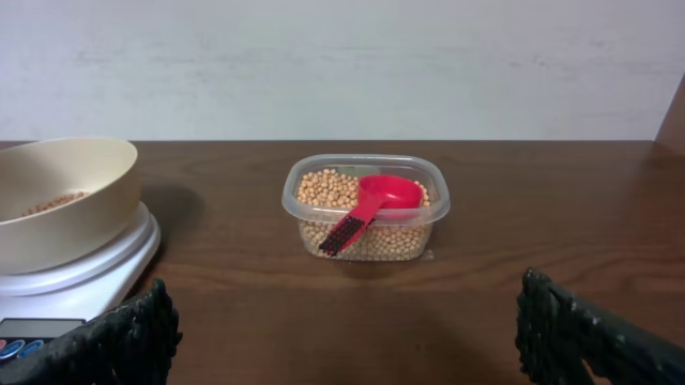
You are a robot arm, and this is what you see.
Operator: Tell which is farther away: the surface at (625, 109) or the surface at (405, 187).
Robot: That's the surface at (625, 109).
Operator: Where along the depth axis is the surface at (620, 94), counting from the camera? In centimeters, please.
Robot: About 57.6 cm.
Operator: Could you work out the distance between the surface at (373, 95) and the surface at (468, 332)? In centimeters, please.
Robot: About 40.9 cm apart.
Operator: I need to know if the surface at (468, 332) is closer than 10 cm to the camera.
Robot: No
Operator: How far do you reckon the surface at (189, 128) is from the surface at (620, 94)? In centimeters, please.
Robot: Around 73.8 cm, point to point.
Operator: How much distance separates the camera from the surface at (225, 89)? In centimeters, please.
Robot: I'd estimate 57.6 cm.
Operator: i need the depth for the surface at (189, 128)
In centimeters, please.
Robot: That's 61.3 cm.
